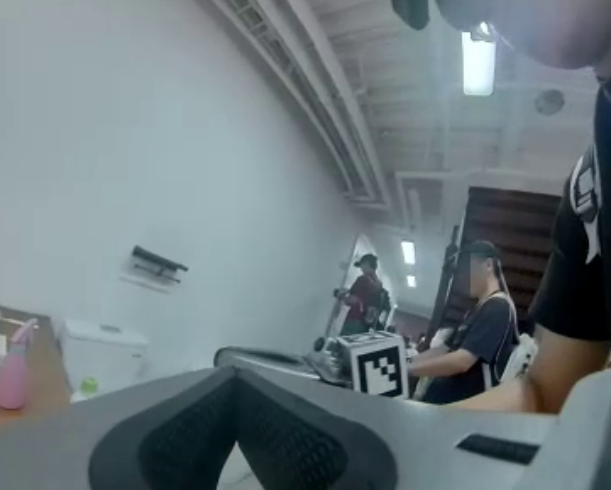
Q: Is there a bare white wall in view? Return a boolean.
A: True
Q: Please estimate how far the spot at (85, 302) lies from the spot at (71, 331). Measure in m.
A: 0.245 m
